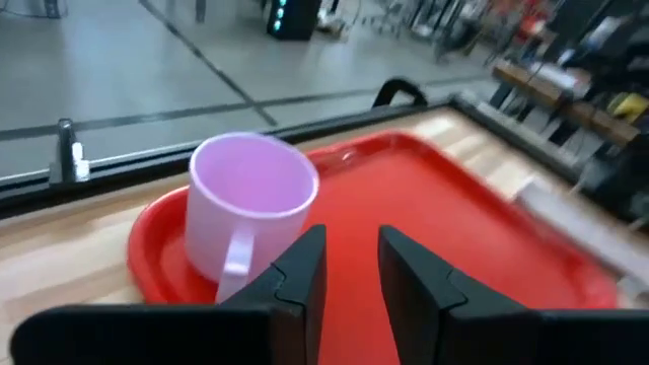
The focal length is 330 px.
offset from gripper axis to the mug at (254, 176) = 2.8 inches left, 1.2 inches down
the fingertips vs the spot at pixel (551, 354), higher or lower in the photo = higher
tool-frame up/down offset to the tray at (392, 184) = 3.8 inches down
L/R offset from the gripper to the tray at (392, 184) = 3.1 inches right
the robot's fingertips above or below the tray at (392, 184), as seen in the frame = below
